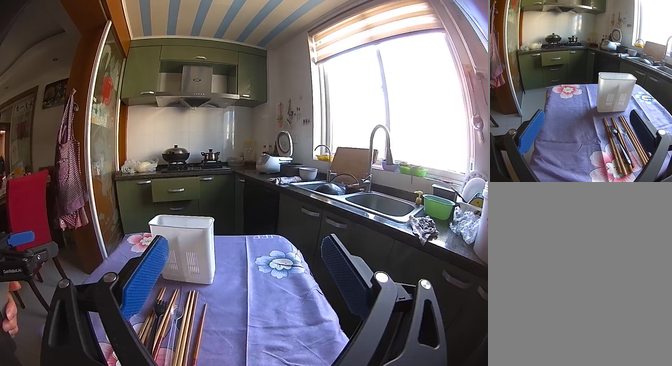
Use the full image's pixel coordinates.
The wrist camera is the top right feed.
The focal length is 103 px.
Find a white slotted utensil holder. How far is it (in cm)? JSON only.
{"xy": [615, 91], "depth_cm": 37.1}
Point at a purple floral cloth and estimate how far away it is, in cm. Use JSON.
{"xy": [567, 122], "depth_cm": 35.4}
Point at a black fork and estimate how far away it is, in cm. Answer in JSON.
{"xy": [618, 141], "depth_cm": 27.7}
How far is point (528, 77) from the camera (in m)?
1.612
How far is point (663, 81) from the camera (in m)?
0.715
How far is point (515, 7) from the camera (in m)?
0.958
